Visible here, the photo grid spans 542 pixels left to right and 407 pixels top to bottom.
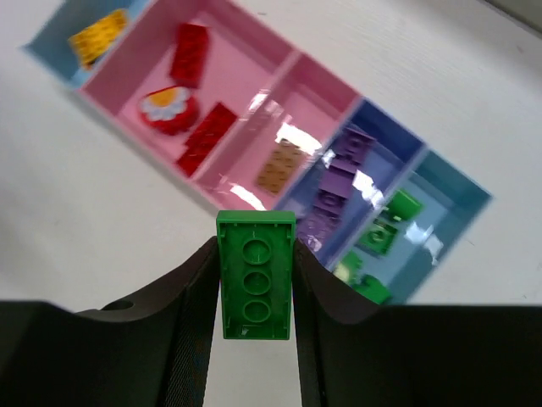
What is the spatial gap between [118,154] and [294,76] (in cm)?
22.5

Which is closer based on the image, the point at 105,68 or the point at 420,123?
the point at 105,68

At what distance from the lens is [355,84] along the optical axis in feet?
1.24

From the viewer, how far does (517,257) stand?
1.172 feet

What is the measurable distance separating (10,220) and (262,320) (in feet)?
1.33

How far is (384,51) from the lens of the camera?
379 millimetres

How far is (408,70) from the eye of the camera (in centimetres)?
37.6

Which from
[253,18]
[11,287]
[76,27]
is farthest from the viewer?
[11,287]

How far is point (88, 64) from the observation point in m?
0.35

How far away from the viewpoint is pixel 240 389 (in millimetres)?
370

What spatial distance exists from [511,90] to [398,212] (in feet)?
0.66

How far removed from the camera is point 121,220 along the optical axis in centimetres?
39.0

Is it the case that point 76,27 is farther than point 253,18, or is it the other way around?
point 76,27

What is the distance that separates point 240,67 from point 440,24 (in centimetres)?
23.5

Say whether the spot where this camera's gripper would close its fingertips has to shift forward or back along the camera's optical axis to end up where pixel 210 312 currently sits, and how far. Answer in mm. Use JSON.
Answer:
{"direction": "back", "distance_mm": 33}

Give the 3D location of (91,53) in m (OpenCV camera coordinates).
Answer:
(-0.189, -0.163, 0.346)

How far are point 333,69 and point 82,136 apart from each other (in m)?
0.31

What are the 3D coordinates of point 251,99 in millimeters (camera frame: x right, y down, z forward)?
(-23, -126, 383)

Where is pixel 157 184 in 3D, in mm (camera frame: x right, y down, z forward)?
(-134, -28, 390)

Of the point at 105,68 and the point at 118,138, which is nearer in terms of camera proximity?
the point at 105,68

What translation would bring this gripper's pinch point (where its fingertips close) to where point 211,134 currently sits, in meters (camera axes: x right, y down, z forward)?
(-0.056, -0.094, 0.197)

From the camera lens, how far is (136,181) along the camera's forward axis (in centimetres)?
39.1

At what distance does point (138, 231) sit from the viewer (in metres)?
0.39

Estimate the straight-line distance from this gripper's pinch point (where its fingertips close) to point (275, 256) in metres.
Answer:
0.01

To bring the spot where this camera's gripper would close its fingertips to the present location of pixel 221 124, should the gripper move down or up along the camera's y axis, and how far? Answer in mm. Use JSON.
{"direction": "up", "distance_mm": 106}

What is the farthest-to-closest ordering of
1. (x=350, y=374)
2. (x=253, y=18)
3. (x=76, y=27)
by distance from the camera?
(x=76, y=27) > (x=253, y=18) > (x=350, y=374)

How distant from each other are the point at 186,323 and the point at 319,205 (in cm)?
26.9
